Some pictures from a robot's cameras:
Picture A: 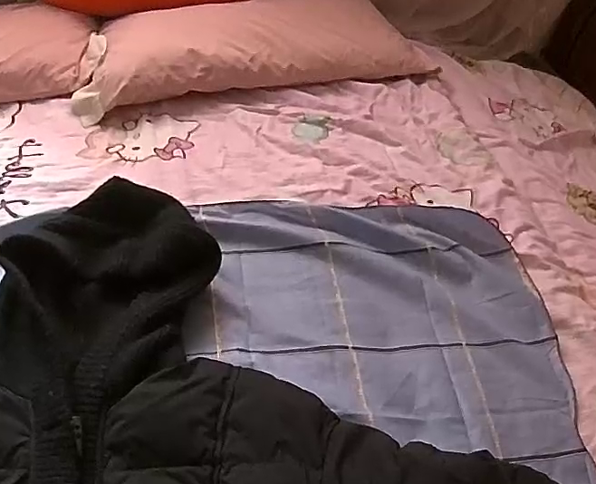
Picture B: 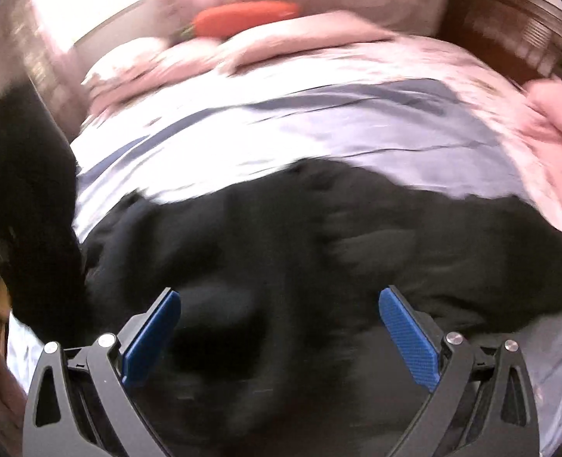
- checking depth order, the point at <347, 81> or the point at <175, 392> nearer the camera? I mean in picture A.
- the point at <175, 392>
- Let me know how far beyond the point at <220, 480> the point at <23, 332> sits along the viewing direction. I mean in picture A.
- 8.4 cm
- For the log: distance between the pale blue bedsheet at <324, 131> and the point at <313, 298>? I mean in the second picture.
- 33.0 cm
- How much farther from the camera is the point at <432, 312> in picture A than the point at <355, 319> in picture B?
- 51.8 cm
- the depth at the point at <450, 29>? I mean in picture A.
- 137.8 cm
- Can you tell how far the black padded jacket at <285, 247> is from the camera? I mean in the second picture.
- 24.7 cm
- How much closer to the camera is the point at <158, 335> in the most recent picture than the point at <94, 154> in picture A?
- 78.8 cm
